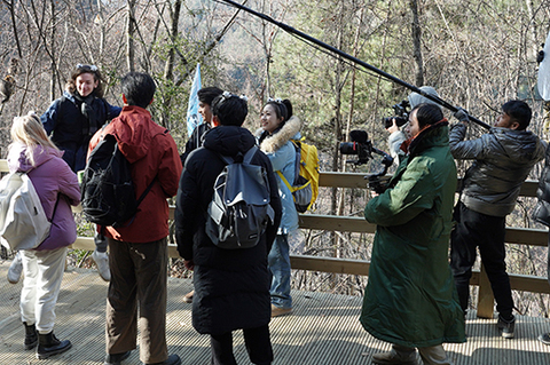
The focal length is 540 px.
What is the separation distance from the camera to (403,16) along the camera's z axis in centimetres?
1191

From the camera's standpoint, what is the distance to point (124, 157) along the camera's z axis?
10.0 ft

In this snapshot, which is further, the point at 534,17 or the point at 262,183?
the point at 534,17

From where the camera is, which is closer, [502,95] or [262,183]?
[262,183]

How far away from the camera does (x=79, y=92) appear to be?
4.33 meters

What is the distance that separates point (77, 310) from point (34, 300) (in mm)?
848

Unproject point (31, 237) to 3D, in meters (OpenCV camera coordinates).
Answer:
(-1.50, 0.34, 3.31)

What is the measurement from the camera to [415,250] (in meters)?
2.99

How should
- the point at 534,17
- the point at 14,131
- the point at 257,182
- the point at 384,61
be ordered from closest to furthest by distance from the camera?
1. the point at 257,182
2. the point at 14,131
3. the point at 534,17
4. the point at 384,61

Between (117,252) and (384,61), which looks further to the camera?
(384,61)

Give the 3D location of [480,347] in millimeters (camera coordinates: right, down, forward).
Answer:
(1402, 1121, 3739)

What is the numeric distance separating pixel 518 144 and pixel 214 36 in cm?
660

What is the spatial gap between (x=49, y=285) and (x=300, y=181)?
1867 mm

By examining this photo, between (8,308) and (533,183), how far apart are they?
13.9 feet

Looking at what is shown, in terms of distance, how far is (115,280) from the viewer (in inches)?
127

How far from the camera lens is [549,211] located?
338cm

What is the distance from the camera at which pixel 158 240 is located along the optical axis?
318cm

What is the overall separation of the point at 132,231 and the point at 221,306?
0.69 metres

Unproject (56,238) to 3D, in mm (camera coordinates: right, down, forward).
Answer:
(-1375, 351, 3400)

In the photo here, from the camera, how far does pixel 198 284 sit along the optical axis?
9.59 feet

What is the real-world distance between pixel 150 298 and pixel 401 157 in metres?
1.73

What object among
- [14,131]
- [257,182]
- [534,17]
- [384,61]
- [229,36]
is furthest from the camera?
[229,36]

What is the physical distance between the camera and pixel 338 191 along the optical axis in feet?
44.4
